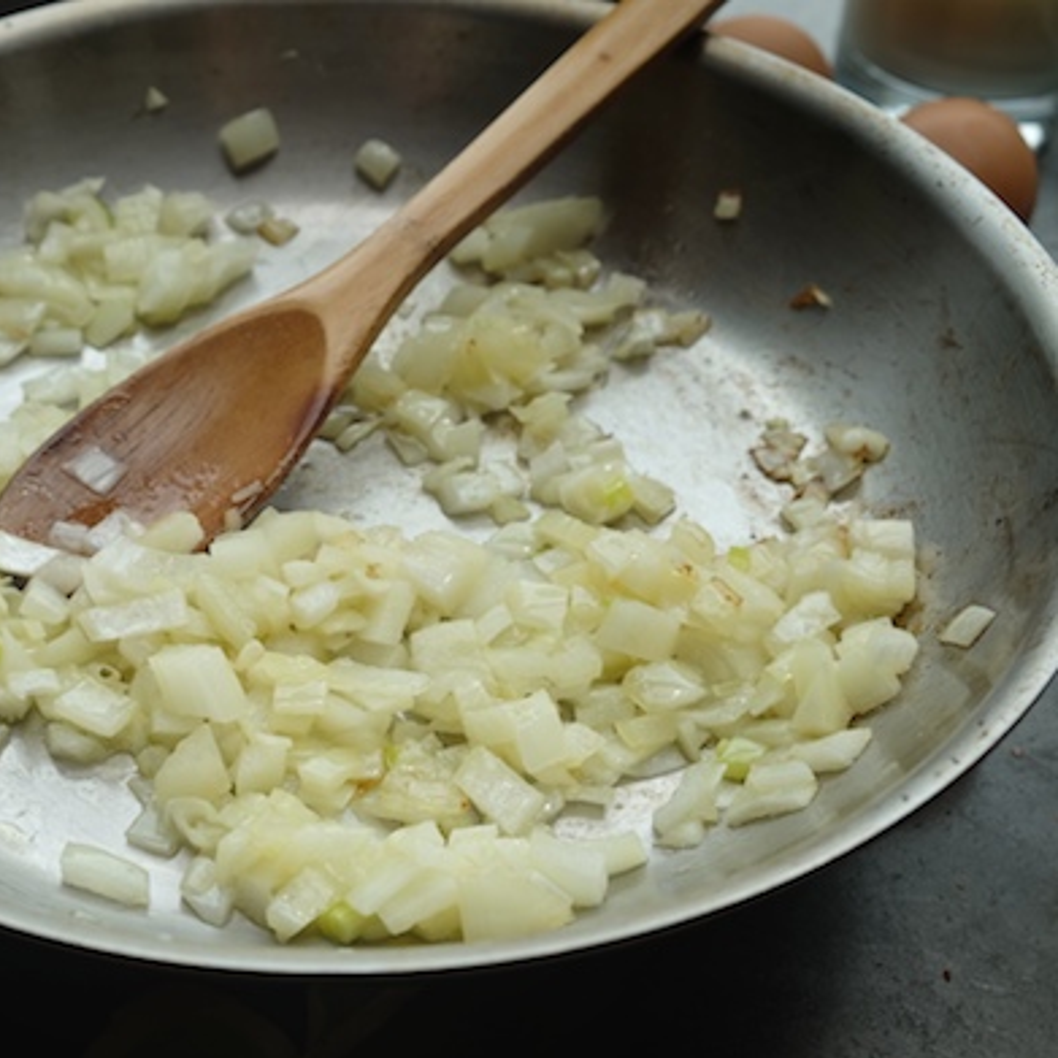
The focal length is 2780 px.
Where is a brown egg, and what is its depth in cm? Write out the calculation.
Position in the image: (983, 147)
Edges: (924, 104), (1035, 190)
Size in pixels = sqrt((1035 - 924)**2 + (190 - 104)**2) = 140 px
Real size ~ 4.0 cm
Distance = focal length * real size / size in pixels = 2780 * 4.0 / 140 = 79.4 cm
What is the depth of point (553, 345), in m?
0.761
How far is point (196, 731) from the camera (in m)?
0.656
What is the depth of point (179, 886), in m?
0.640
